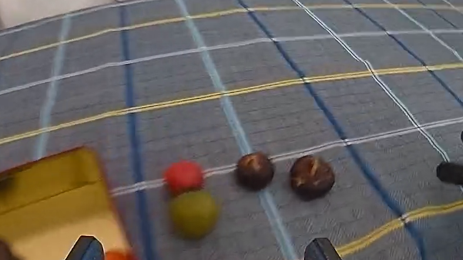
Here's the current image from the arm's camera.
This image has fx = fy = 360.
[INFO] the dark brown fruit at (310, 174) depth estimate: 11.6 inches.
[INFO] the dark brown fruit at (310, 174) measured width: 1.6 inches.
